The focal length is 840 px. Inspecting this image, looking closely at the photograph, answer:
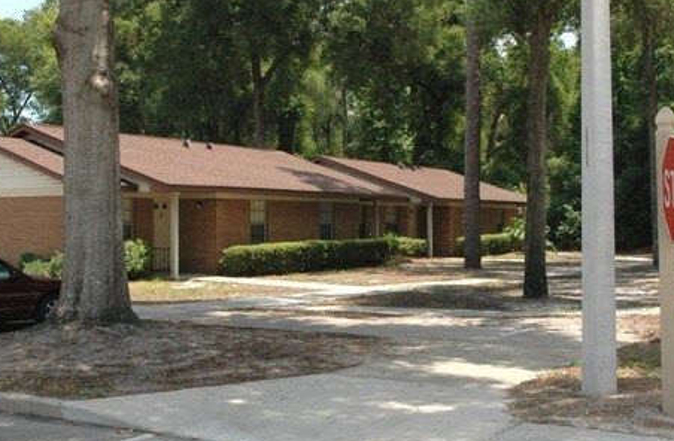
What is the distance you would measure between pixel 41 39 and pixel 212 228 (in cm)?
3815

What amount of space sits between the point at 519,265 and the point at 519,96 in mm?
18243

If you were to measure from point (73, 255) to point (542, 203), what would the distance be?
1072 centimetres

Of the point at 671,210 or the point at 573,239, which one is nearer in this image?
the point at 671,210

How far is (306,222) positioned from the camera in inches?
1219

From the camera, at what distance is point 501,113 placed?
51.7 metres

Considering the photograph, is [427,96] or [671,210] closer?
[671,210]

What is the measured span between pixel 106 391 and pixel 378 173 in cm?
2976

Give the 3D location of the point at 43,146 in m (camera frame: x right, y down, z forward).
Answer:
(-9.79, -2.47, 27.97)

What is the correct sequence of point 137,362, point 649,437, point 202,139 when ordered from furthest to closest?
point 202,139 > point 137,362 > point 649,437

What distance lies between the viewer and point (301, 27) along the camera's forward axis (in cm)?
3877

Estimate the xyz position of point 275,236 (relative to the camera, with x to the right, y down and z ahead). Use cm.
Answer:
(-215, 54, 2921)

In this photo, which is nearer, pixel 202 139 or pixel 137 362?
pixel 137 362

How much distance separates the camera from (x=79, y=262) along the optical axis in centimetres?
1114

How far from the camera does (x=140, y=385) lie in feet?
29.3

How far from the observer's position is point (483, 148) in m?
58.0

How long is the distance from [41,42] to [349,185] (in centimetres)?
3542

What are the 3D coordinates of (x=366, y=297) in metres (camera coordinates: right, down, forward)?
(0.69, 1.83, 20.09)

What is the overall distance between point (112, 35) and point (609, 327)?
7.68m

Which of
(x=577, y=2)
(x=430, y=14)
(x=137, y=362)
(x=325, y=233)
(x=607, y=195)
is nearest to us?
(x=607, y=195)

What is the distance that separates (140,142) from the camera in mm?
28189

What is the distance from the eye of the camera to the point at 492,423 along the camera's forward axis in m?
7.02

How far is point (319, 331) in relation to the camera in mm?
13274
